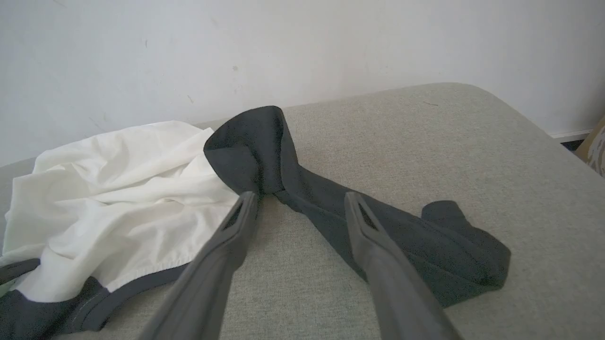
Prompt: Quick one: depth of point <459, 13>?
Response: About 0.42 metres.

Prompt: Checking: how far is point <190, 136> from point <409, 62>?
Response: About 0.46 metres.

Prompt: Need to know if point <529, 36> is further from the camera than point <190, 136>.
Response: Yes.

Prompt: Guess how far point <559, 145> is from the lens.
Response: About 0.26 metres.

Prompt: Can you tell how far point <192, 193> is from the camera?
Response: About 0.24 metres.

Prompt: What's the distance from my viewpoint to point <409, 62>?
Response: About 0.49 metres.

